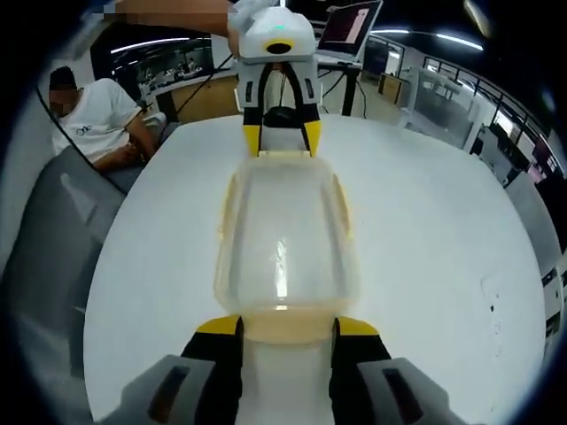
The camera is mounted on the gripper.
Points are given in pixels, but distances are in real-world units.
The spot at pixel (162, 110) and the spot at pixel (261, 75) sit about 2077 mm from each other.
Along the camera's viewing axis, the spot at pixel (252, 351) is 130 mm out.
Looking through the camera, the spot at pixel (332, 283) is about 146 mm away.
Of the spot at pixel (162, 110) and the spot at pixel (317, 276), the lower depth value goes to the spot at pixel (317, 276).
